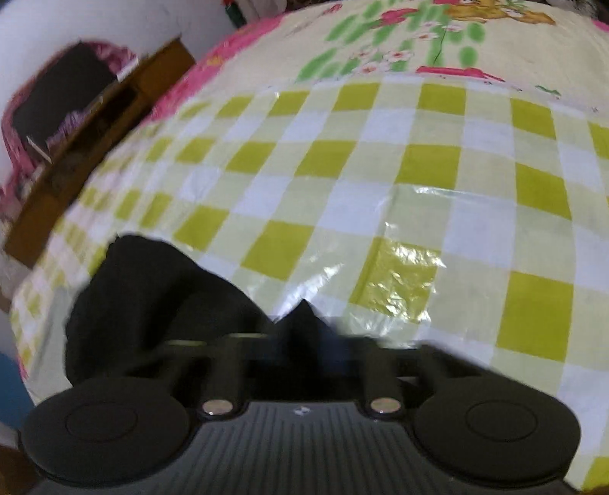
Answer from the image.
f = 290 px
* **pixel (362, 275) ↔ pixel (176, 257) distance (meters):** 0.168
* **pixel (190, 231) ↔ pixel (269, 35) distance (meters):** 0.778
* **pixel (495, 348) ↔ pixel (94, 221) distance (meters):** 0.713
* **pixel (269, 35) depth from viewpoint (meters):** 0.729
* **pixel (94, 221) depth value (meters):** 0.519
